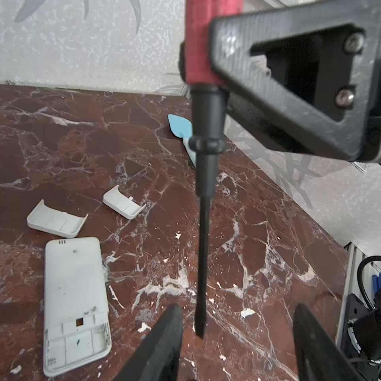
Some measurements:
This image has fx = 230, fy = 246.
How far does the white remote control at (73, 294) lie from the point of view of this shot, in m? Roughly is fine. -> approx. 0.27 metres
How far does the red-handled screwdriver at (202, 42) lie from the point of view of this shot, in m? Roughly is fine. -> approx. 0.08 metres
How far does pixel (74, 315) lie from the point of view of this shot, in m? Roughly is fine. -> approx. 0.26 metres
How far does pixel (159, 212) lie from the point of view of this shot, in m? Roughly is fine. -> approx. 0.42 metres
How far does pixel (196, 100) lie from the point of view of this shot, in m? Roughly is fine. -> approx. 0.09 metres
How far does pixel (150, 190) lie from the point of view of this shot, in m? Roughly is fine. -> approx. 0.45 metres
